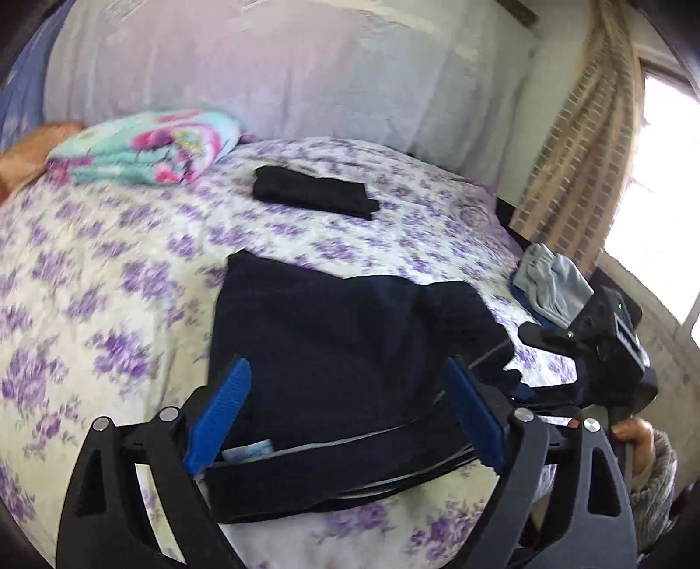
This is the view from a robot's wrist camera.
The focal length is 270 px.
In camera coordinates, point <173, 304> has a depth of 21 cm.
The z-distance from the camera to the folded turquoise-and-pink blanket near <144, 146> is 36 cm.
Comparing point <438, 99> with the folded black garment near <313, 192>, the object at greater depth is point <438, 99>.
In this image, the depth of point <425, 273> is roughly 45 cm.
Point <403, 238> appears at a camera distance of 58 cm.
